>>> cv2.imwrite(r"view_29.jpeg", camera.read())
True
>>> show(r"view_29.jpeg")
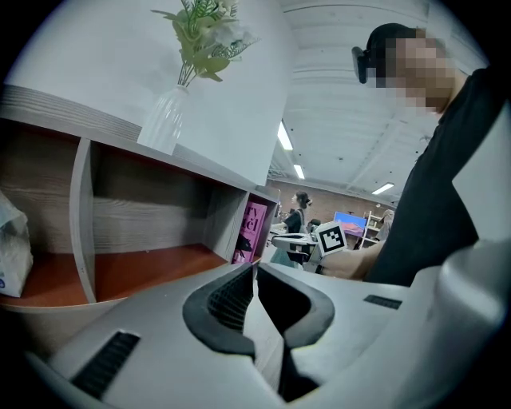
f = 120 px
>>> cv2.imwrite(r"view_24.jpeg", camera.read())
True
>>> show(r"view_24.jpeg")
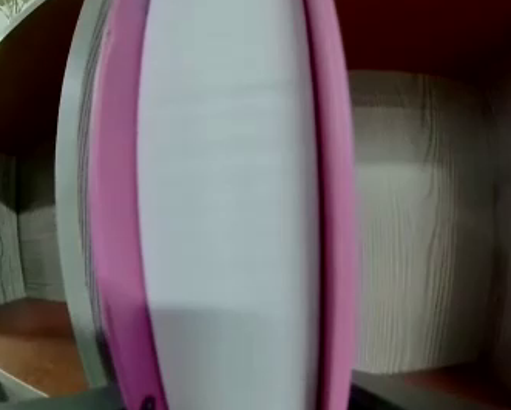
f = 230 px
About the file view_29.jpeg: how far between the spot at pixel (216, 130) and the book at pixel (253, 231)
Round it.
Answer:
Close to 13 inches.
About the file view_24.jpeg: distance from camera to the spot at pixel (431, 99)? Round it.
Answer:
Roughly 7 inches.
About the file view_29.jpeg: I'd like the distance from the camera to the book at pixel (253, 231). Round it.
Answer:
Maybe 14 inches.
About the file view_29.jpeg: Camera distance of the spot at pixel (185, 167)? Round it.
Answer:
It's 6 inches away.
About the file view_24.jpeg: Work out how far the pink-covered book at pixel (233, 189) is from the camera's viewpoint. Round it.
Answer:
Its depth is about 2 inches.
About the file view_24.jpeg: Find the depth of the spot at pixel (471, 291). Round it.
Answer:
About 6 inches.
